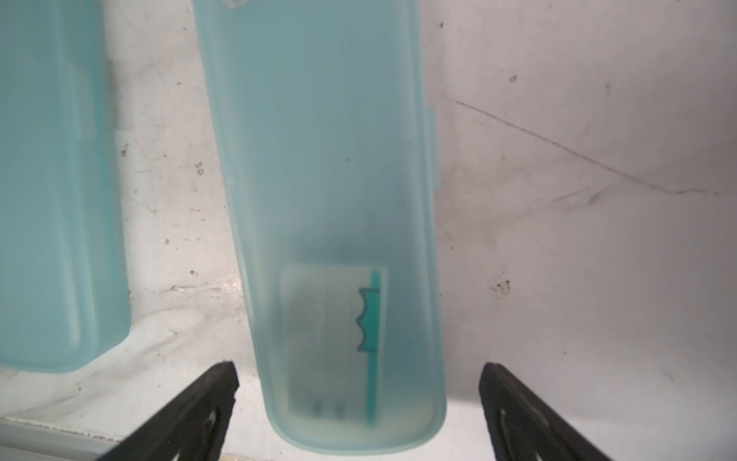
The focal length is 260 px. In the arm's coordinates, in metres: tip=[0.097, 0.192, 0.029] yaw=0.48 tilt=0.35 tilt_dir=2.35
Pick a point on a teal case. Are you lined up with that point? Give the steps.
Teal case: at (65, 309)
Spot straight below the gripper: (367, 345)
Offset right in the picture ≈ -0.128 m
Offset up in the picture ≈ 0.016 m
Picture right, in the arm's axes = (cos(yaw), sin(yaw)) = (cos(0.48), sin(0.48)) = (0.887, 0.462)
Picture up, in the arm's axes = (-sin(yaw), cos(yaw)) = (-0.462, 0.887)
Move = offset right · picture right + offset up · picture up = -0.128 · (0.887, 0.462) + 0.016 · (-0.462, 0.887) = (-0.121, -0.045) m
Goal = tip + move = (0.097, 0.192) + (-0.121, -0.045) = (-0.024, 0.147) m
Length of the move = √((-0.121)² + (-0.045)²) = 0.129 m
Lined up (within 0.02 m)? 0.129 ≥ 0.02, so no
